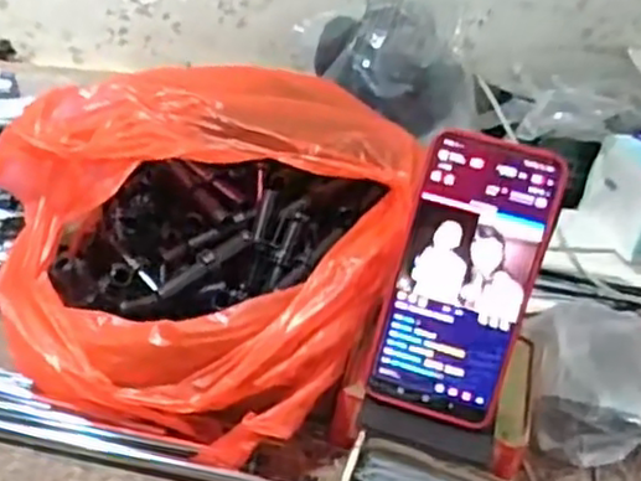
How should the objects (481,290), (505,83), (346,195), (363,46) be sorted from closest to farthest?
(481,290) < (346,195) < (363,46) < (505,83)

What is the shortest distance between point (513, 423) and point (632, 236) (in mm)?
257

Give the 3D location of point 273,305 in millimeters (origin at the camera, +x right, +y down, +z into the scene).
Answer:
(-28, 39, 478)

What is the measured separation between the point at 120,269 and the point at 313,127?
16.6cm

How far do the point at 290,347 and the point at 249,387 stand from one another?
0.03 metres

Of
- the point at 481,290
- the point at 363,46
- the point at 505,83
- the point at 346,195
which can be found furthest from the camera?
the point at 505,83

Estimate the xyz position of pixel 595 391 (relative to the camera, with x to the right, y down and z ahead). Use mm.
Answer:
(182, 100, 535)

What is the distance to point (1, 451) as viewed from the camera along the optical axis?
47.7 centimetres

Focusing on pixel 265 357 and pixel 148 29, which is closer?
pixel 265 357

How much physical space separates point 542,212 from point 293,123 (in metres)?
0.19

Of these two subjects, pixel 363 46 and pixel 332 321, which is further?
pixel 363 46

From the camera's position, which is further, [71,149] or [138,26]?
[138,26]

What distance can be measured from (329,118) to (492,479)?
265mm

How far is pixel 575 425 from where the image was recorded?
0.54 metres

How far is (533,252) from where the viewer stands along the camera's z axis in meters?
0.45

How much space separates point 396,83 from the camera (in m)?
0.67

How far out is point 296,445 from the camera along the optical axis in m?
0.52

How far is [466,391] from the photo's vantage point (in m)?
0.47

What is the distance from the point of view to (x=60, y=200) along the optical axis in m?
0.53

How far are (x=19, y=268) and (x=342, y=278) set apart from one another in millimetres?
206

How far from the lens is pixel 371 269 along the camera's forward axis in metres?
0.48

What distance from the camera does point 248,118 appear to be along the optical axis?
550 mm

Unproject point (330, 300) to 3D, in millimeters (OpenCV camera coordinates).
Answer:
(6, 35, 469)
